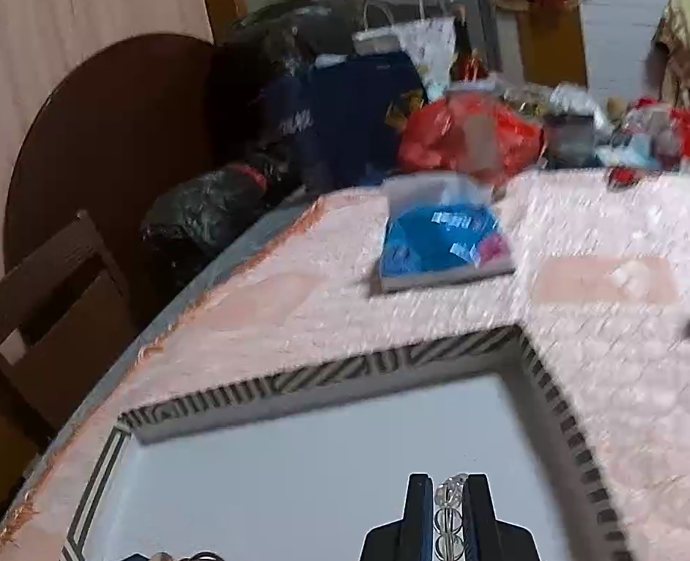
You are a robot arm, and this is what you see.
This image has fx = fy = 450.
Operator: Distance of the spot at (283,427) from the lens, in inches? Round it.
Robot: 12 in
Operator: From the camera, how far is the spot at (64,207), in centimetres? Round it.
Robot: 90 cm
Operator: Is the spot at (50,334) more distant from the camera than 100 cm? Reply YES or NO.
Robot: NO
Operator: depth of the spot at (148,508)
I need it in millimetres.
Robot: 283 mm
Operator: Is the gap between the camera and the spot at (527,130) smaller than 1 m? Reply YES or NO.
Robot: YES
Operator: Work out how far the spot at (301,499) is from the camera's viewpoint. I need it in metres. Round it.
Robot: 0.25 m
